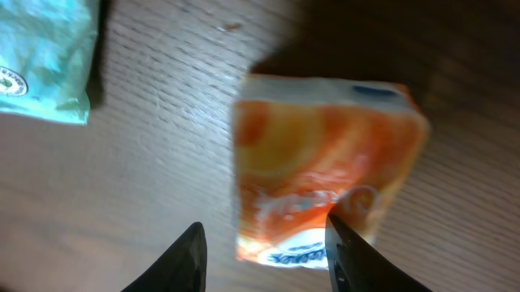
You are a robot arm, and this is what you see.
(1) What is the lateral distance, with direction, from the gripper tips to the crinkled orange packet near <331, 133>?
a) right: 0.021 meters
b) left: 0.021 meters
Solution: a)
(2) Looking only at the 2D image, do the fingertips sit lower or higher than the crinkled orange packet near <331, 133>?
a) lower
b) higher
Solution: a)
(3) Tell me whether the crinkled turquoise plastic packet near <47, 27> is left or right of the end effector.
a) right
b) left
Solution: b)
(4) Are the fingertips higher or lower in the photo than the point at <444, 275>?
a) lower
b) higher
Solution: b)
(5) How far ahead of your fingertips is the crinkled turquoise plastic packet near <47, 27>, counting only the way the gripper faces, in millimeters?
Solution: 6 millimeters
